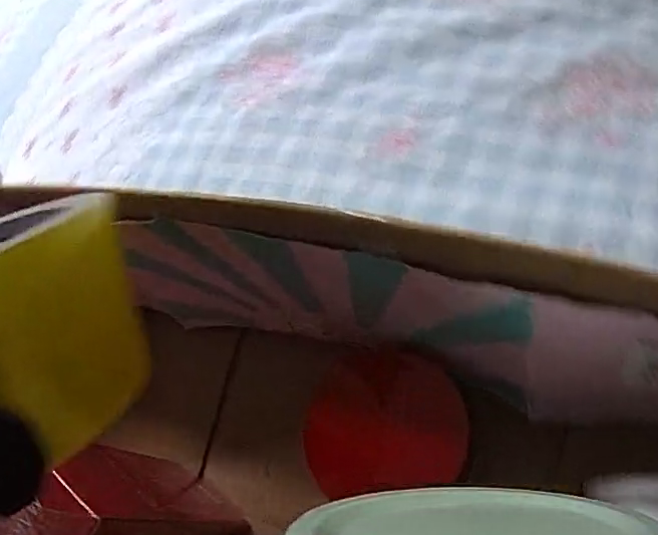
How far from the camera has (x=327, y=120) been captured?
0.269 m

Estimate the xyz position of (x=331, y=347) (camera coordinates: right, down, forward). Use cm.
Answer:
(0.1, 2.8, 21.8)

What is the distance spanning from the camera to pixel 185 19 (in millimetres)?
348

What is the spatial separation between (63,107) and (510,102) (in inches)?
10.61

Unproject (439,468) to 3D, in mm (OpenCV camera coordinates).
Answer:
(30, 54, 160)

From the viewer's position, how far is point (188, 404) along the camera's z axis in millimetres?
231

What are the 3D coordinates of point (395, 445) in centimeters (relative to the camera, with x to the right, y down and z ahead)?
(1.8, 4.9, 16.7)

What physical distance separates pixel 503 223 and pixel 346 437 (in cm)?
9.9

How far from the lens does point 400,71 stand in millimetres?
269

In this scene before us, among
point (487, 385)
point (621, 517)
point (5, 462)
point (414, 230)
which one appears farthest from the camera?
point (487, 385)

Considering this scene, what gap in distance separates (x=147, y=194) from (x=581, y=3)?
21.4 cm

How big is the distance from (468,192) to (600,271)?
4.82 inches

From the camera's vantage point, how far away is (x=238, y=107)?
29.4 centimetres

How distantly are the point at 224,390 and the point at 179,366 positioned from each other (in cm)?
2.4

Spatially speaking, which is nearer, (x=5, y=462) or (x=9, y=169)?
(x=5, y=462)

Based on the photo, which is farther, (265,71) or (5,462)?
(265,71)

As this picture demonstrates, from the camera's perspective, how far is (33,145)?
0.358 metres

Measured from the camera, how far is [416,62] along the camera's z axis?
0.880 feet

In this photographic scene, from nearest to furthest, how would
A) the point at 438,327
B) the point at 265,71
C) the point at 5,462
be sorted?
the point at 5,462 < the point at 438,327 < the point at 265,71

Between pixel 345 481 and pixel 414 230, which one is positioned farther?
pixel 345 481

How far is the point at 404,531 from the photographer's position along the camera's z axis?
9.9 cm

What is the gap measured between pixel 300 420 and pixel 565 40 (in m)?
0.194

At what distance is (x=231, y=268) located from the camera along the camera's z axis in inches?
6.93
